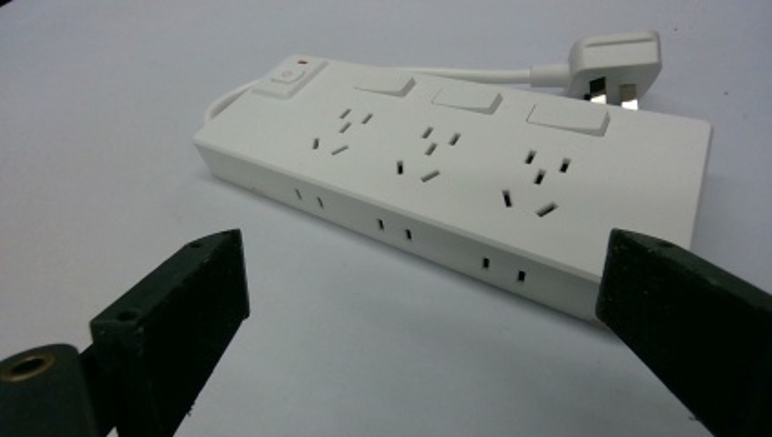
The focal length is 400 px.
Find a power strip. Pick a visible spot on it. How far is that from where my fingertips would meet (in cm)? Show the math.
Where the fingertips would meet: pixel (416, 241), depth: about 11.2 cm
Power strip: pixel (488, 177), depth: about 14.9 cm
Ahead = object depth - fingertip depth = 14.9 - 11.2 = 3.7 cm
Right of the fingertips: about 3.0 cm
Down from the fingertips: about -2.2 cm
Straight-line distance = sqrt(ahead^2 + right^2 + down^2) = sqrt(3.7^2 + 3.0^2 + (-2.2)^2) = 5.2 cm
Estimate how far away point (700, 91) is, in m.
0.193
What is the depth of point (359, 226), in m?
0.168
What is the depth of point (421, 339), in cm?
13.8
